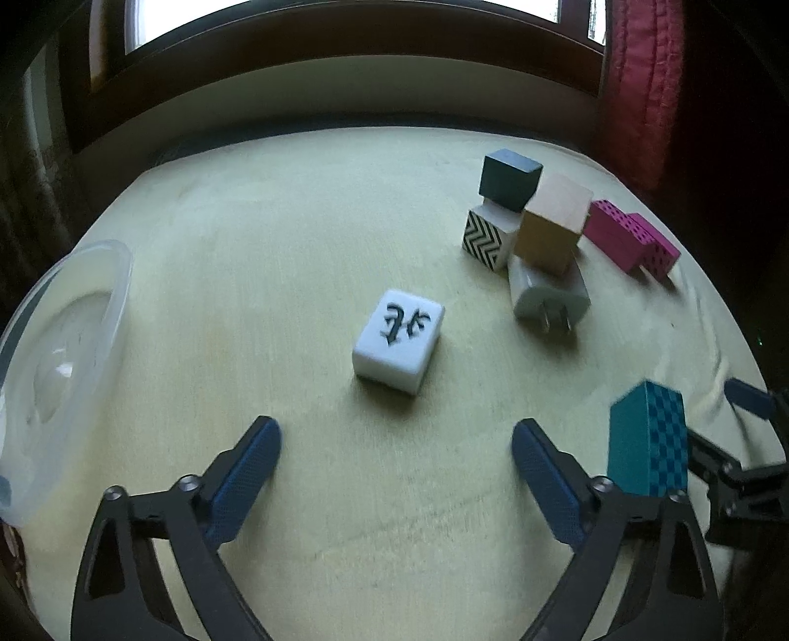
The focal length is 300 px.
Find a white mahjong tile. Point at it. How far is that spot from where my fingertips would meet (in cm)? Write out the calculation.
Where the fingertips would meet: at (393, 414), depth ≈ 13.1 cm
White mahjong tile: at (399, 340), depth ≈ 11.4 cm
Ahead = object depth − fingertip depth = 11.4 − 13.1 = -1.7 cm
Right of the fingertips ≈ 0.2 cm
Down from the fingertips ≈ -3.3 cm
Distance = √(ahead² + right² + down²) = √((-1.7)² + 0.2² + (-3.3)²) = 3.7 cm
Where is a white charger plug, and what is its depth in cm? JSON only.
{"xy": [547, 291], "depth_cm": 12.8}
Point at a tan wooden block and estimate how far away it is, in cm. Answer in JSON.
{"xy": [555, 224], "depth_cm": 11.1}
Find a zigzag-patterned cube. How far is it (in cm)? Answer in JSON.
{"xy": [485, 239], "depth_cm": 16.1}
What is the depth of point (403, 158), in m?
0.281
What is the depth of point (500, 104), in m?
0.416
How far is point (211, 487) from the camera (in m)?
0.065
